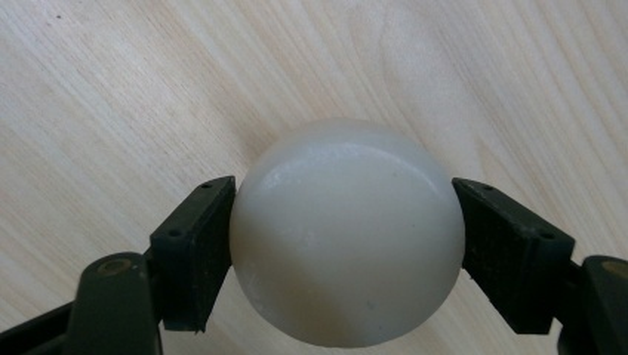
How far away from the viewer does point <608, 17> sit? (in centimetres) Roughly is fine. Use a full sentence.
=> Seen from the camera, point <608, 17> lies at a depth of 14 cm.
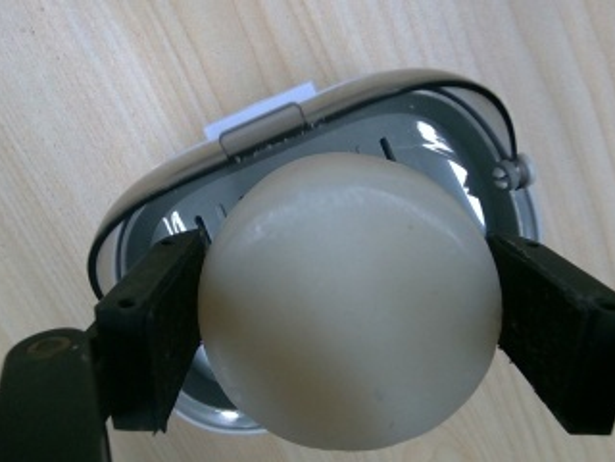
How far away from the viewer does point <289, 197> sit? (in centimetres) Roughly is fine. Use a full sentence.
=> Seen from the camera, point <289, 197> lies at a depth of 8 cm.
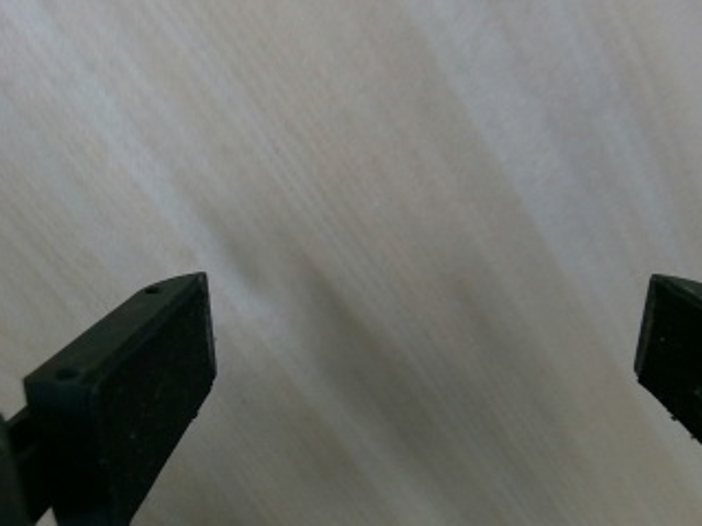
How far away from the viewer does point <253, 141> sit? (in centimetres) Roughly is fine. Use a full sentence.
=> Seen from the camera, point <253, 141> lies at a depth of 12 cm.
